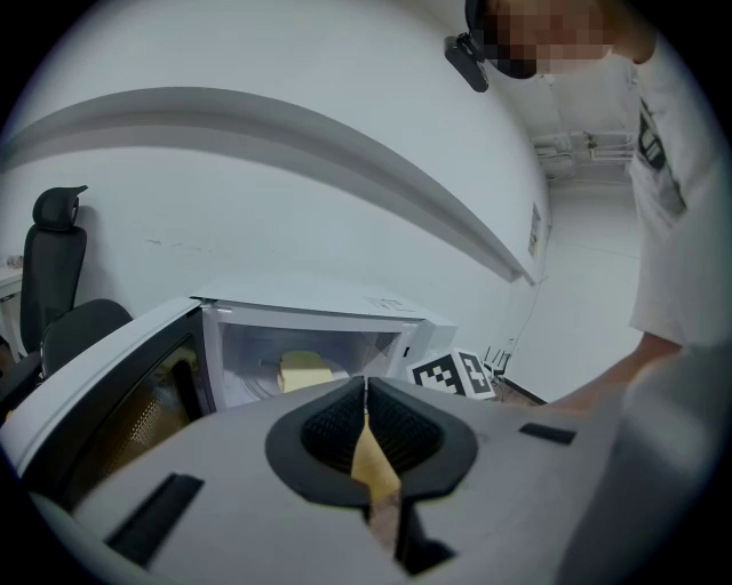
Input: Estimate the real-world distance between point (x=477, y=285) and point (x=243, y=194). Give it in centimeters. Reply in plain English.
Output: The estimated distance from point (x=243, y=194) to point (x=477, y=285) is 156.8 centimetres.
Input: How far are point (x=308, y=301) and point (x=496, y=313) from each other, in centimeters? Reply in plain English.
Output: The Euclidean distance from point (x=308, y=301) to point (x=496, y=313) measures 203.4 centimetres.
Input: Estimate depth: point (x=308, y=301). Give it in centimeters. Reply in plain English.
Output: The range from the camera to point (x=308, y=301) is 24.4 centimetres.
